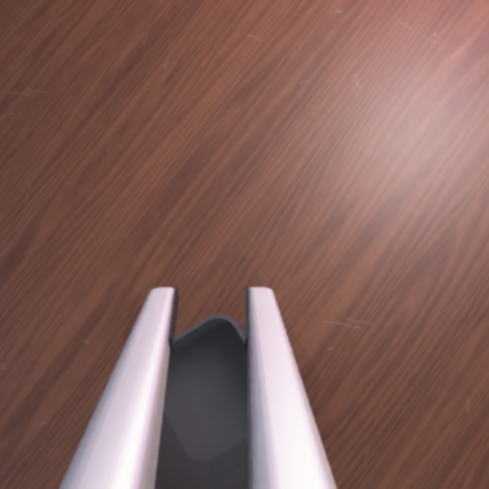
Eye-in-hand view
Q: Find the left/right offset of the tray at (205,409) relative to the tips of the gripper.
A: 0.020 meters left
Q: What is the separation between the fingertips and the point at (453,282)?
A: roughly 0.345 meters
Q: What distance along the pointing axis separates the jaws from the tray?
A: roughly 0.135 meters
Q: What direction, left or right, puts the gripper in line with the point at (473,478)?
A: right
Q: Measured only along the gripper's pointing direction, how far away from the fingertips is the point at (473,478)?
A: roughly 0.083 meters
